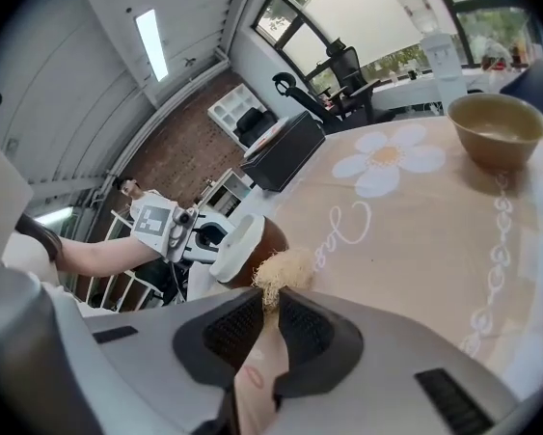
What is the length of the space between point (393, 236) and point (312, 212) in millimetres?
122

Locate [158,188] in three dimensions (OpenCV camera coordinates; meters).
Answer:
(-2.349, -0.600, 2.570)

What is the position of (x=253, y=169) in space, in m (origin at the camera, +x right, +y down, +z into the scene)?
(-0.043, -0.113, 0.329)

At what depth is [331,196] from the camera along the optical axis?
213 mm

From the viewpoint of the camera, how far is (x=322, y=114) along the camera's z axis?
93.8 cm

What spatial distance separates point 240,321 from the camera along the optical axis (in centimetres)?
7.5

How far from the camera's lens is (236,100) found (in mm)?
2544

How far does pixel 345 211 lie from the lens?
0.576 feet

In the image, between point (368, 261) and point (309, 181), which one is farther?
point (309, 181)

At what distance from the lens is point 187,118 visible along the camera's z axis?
240.4 cm

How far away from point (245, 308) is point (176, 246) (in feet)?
0.66

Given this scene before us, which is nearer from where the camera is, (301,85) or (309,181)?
(309,181)

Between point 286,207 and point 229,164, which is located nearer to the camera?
point 286,207

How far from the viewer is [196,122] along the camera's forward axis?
249.9cm

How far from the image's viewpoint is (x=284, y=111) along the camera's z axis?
275.0cm

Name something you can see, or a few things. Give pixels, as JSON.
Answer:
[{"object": "cup", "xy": [246, 246]}]

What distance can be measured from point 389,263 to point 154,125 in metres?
3.57

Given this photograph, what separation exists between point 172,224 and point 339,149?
1.163 feet
